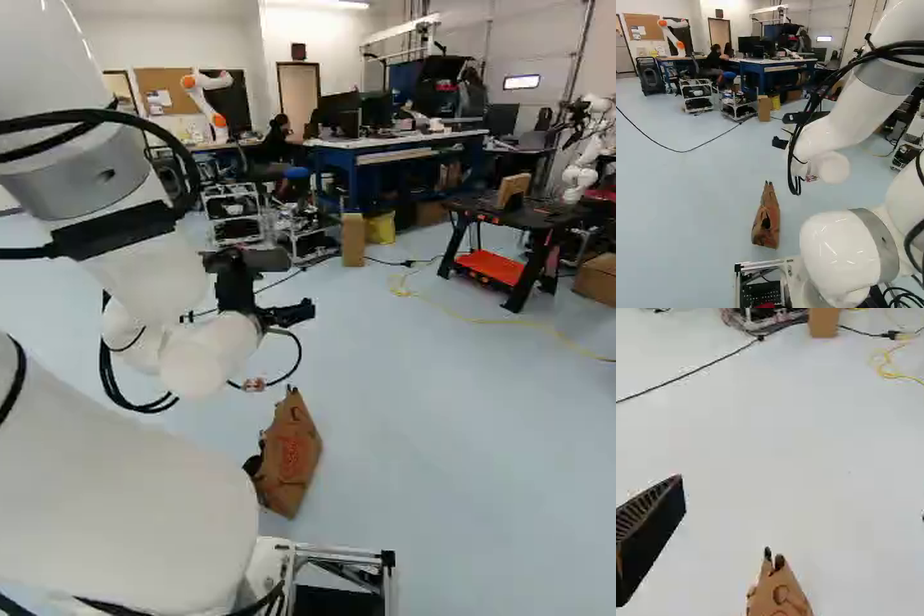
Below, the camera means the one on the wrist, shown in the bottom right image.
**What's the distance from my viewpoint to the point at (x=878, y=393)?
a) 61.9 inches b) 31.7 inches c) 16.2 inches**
a

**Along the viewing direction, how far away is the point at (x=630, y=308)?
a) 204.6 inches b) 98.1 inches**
b

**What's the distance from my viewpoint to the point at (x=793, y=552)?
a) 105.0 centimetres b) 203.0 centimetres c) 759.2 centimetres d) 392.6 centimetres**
a

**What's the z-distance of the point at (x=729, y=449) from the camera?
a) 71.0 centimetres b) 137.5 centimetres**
b

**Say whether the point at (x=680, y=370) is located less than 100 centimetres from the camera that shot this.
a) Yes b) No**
b

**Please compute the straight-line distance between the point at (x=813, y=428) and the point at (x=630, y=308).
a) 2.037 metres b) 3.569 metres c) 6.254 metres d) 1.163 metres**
a

